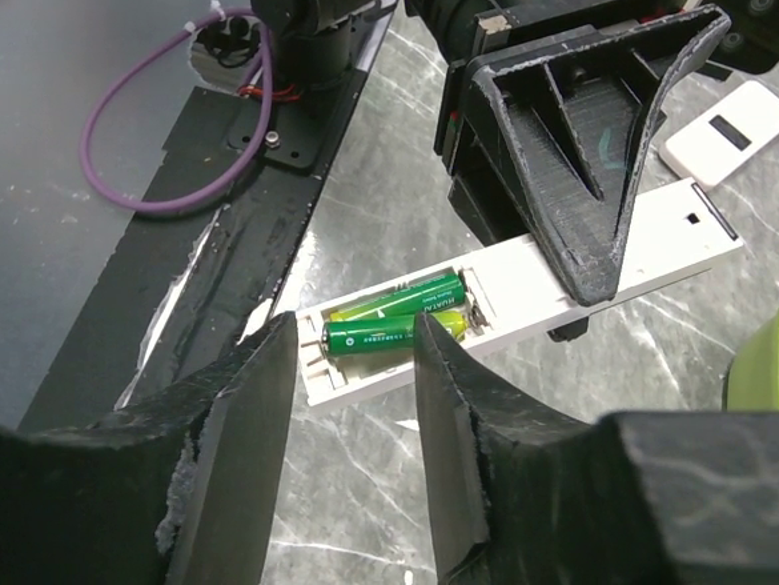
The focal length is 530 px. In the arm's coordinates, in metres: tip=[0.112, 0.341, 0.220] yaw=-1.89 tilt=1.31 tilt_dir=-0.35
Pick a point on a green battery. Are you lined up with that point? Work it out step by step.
Green battery: pixel (444, 292)
Going straight down, the gripper lands at: (352, 332)
Offset right in the image ≈ 0.028 m
Offset up in the image ≈ 0.014 m
Image right, in the arm's axes = (cos(yaw), sin(yaw)) = (cos(-1.89), sin(-1.89)) = (-0.314, -0.949)
Image up, in the arm's axes = (-sin(yaw), cos(yaw)) = (0.949, -0.314)
Move = offset right * image right + offset up * image up = 0.028 * (-0.314, -0.949) + 0.014 * (0.949, -0.314) = (0.004, -0.031) m
New position = tip + move = (0.112, 0.341) + (0.004, -0.031) = (0.116, 0.310) m
Distance to move = sqrt(0.004^2 + (-0.031)^2) = 0.031 m
Lined up (within 0.02 m)? 0.031 >= 0.02, so no
